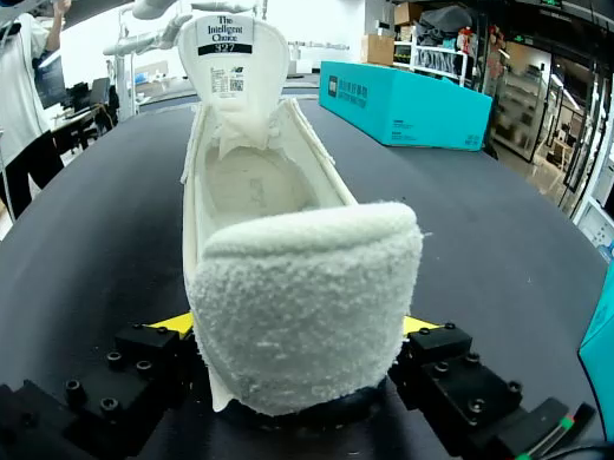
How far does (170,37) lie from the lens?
103.3cm

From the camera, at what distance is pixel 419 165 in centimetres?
35.0

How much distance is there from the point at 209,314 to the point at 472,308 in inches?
7.28

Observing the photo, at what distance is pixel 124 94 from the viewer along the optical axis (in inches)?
54.08

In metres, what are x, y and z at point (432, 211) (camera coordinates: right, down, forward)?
(0.141, -0.019, 0.252)

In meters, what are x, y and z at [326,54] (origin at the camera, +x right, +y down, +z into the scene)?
(0.357, -2.868, 3.328)

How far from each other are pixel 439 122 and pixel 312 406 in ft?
1.634

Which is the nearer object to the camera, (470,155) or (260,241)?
(260,241)

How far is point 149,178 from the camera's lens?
0.284 metres

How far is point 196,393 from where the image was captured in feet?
0.335

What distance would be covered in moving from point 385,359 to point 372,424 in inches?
2.87

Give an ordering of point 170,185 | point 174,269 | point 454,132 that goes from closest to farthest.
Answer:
point 174,269 < point 170,185 < point 454,132

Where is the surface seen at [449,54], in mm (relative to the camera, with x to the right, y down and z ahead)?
(1936, -2294, 2273)

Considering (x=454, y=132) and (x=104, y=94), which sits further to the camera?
(x=104, y=94)

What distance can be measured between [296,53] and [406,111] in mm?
3798

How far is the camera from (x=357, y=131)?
46.5cm

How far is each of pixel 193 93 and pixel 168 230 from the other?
1102mm

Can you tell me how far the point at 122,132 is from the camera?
1.657 feet

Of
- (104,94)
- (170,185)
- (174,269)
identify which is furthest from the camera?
(104,94)

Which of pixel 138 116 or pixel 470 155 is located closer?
pixel 470 155

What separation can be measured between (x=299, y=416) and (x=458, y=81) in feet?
11.844

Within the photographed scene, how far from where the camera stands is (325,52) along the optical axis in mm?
3302

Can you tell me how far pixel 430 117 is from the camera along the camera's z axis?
1.274ft
